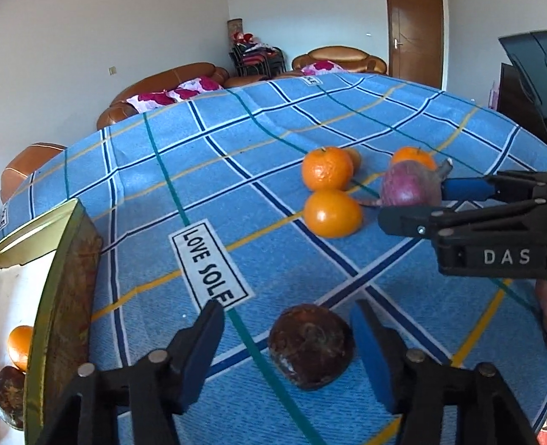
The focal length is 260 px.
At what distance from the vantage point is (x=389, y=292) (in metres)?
0.142

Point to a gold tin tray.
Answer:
[61, 289]

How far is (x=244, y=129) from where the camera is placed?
1.214ft

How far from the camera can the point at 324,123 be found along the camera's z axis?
1.214ft

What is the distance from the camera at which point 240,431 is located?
0.301 ft

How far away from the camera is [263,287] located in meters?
0.160

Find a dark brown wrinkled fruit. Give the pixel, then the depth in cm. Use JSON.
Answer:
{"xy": [312, 345], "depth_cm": 10.0}

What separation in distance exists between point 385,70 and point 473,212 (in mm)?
3943

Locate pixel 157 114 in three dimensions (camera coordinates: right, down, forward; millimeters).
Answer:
(-188, -176, 362)

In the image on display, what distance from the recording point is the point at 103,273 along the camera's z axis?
188mm

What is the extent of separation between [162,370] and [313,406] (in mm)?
76

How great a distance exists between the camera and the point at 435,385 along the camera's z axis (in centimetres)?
5.2

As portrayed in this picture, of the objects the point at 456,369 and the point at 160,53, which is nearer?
the point at 456,369

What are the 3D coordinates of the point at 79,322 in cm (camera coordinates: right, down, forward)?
(-13.8, 6.7, 13.5)

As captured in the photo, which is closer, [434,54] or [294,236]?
[294,236]

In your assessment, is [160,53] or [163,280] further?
[160,53]

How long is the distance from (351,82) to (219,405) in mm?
553

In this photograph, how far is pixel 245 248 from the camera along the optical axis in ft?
0.618

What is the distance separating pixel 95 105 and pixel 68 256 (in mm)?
2772
